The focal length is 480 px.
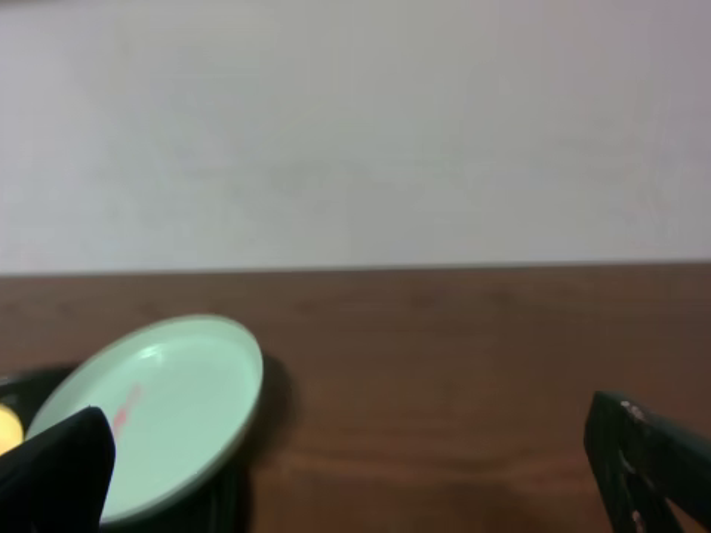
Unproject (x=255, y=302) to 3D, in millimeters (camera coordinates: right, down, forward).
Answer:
(-121, 44, 577)

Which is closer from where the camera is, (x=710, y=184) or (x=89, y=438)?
(x=89, y=438)

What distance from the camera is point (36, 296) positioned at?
627 millimetres

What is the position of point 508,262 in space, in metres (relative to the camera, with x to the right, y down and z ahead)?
(0.197, -0.005, 0.630)

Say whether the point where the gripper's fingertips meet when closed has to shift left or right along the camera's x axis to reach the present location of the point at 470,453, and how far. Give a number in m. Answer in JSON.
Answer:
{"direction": "right", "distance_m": 0.086}

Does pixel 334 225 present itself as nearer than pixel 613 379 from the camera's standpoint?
No

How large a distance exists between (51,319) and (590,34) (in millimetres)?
697

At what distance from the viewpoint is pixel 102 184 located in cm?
62.9

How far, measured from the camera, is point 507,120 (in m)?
0.559

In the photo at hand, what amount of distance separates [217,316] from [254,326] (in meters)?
0.056

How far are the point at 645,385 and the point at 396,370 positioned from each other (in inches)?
8.08

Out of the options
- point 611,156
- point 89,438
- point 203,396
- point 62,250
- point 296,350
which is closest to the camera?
point 89,438

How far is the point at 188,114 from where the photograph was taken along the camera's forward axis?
583 millimetres

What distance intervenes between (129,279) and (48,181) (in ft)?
0.559

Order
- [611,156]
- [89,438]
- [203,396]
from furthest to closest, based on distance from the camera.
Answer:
[611,156], [203,396], [89,438]

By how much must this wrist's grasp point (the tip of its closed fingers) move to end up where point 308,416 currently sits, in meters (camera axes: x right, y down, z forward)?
(-0.034, 0.088, 0.295)

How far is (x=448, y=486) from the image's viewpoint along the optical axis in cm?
32.3

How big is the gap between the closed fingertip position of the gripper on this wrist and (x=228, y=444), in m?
0.238

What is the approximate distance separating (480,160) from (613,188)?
0.161 metres

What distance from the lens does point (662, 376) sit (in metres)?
0.415

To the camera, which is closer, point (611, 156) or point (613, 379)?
point (613, 379)

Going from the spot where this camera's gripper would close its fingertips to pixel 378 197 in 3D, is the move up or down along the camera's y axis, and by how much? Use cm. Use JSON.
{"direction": "up", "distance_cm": 12.1}

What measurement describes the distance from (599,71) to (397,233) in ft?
0.942

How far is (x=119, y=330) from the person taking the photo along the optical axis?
53.3 cm

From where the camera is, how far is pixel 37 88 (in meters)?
0.583

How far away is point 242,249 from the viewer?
25.71 inches

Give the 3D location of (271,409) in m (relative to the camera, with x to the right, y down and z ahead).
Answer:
(-0.070, 0.120, 0.400)
